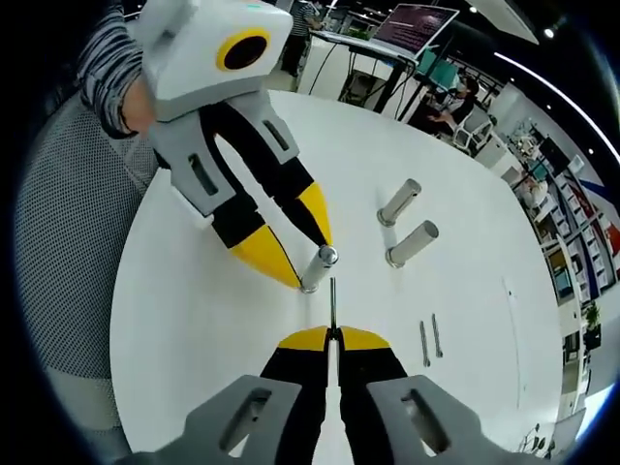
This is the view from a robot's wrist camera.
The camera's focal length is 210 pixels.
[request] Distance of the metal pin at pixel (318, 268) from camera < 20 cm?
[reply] yes
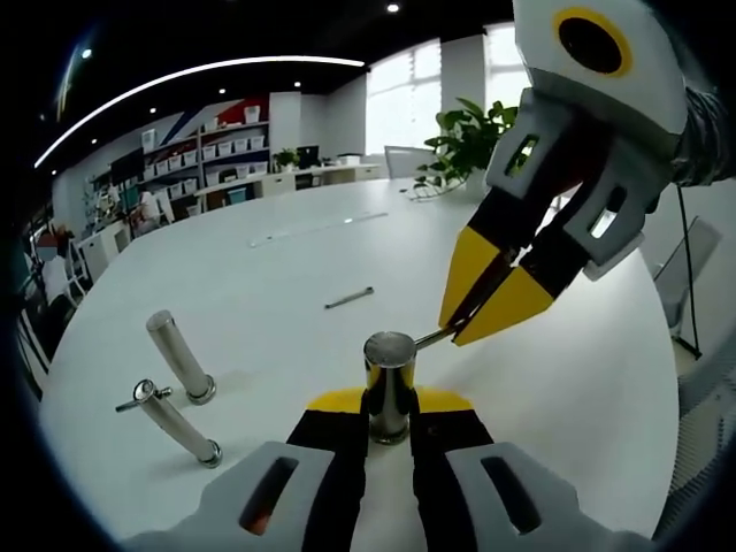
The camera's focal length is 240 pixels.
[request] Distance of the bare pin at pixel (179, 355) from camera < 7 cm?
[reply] no
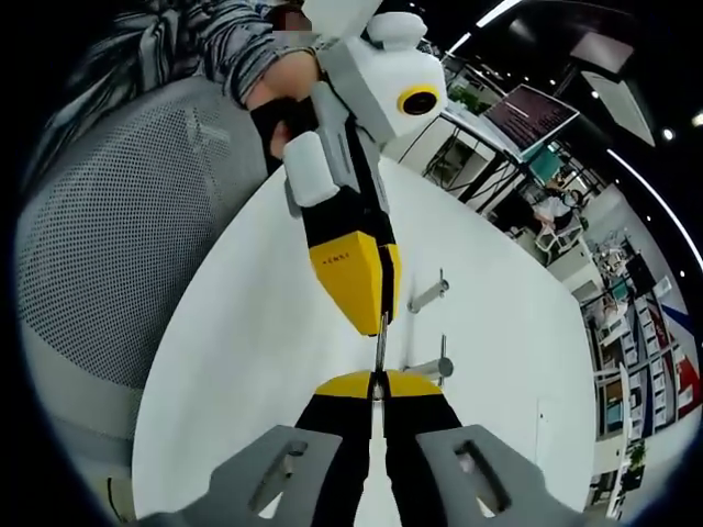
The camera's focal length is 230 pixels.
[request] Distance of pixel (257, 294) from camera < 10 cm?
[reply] no
